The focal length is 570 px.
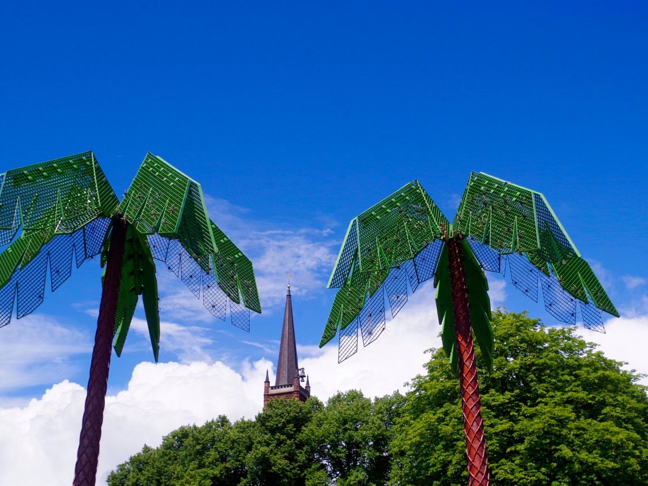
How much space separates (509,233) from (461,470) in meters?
17.6

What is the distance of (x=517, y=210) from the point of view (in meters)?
10.6

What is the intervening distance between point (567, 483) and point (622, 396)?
536 centimetres

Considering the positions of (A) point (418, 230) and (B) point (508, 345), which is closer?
(A) point (418, 230)

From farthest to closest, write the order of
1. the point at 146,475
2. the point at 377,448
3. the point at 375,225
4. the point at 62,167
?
the point at 146,475, the point at 377,448, the point at 375,225, the point at 62,167

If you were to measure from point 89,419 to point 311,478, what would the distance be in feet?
128

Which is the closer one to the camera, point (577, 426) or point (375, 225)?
point (375, 225)

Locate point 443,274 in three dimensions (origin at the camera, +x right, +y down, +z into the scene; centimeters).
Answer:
(242, 64, 1149)

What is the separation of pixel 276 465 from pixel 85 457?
4005cm

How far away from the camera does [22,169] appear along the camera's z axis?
922cm

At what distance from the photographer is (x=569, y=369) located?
2526cm

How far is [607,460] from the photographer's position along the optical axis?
2145 centimetres

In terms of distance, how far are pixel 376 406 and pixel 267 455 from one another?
9742mm

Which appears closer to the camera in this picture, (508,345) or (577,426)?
(577,426)

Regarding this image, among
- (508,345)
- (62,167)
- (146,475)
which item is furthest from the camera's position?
(146,475)

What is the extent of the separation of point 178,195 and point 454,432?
19.6 metres

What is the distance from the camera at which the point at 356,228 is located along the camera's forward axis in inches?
441

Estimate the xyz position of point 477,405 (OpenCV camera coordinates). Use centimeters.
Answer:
(261, 277, 965)

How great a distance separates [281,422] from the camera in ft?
160

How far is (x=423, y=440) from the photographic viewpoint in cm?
2617

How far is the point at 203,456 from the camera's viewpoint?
164 feet

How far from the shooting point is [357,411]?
46038 millimetres

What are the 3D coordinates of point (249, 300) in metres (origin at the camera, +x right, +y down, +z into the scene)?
(-1.49, 1.16, 11.34)
